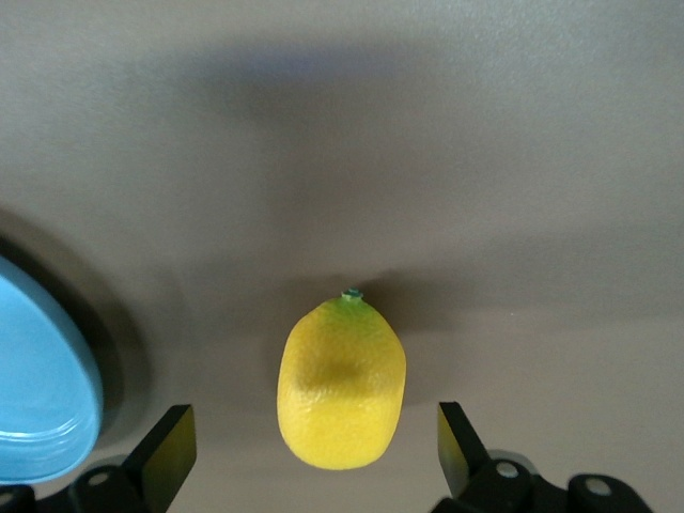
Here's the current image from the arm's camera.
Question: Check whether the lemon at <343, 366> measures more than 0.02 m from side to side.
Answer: yes

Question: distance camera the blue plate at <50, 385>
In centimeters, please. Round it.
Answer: 26 cm

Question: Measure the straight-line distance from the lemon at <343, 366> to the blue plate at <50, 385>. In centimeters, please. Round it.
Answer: 21 cm

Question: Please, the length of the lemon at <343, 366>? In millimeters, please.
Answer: 84 mm

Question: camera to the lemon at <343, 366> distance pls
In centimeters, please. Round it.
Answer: 18 cm

